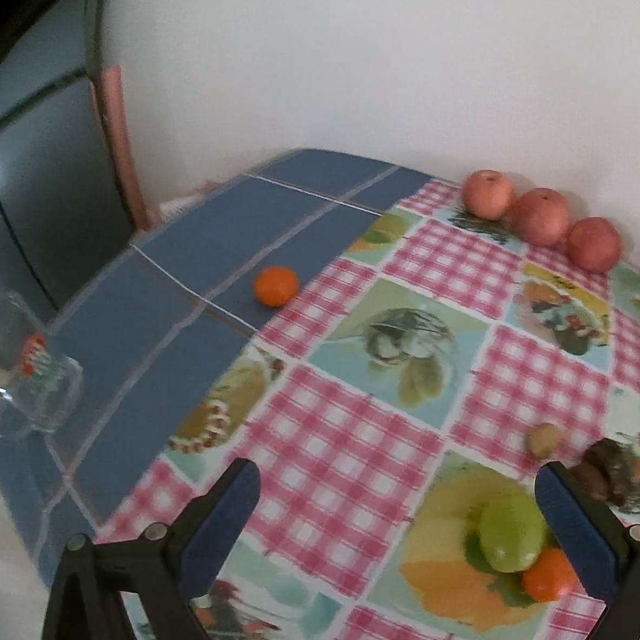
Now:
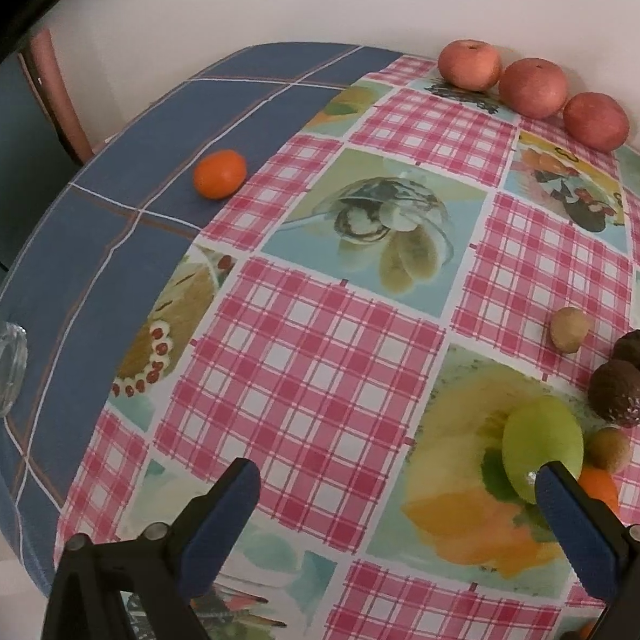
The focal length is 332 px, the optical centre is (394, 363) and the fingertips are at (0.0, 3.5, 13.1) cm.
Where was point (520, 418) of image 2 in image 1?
[496, 506]
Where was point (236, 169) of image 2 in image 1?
[290, 285]
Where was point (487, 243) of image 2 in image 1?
[484, 370]
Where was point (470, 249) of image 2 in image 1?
[470, 374]
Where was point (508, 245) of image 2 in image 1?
[501, 371]
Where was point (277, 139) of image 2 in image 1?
[323, 259]
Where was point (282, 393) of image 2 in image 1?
[314, 472]
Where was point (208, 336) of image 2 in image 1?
[259, 421]
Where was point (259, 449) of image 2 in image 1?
[292, 512]
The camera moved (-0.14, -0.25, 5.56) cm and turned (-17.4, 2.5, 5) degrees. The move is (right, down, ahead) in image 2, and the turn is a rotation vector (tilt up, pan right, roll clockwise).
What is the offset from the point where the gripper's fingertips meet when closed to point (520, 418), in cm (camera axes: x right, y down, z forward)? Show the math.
Same point in image 1: (496, 506)
Lens distortion: too large to triangulate
Depth: about 13.9 cm
Right of the camera: about 5.6 cm
Down from the camera: about 2.5 cm
From the fingertips = (right, down, depth) - fingertips = (5.6, 2.5, 13.9) - (0.0, 3.5, 13.1) = (5.6, -1.0, 0.8) cm
Between the fingers? no
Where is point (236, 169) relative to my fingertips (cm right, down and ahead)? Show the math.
Same point in image 1: (290, 285)
Lens distortion: too large to triangulate
Depth: about 18.2 cm
Right of the camera: about -10.9 cm
Down from the camera: about -13.5 cm
From the fingertips = (right, down, depth) - fingertips = (-10.9, -13.5, 18.2) - (0.0, 3.5, 13.1) = (-10.9, -17.0, 5.1) cm
Between the fingers? no
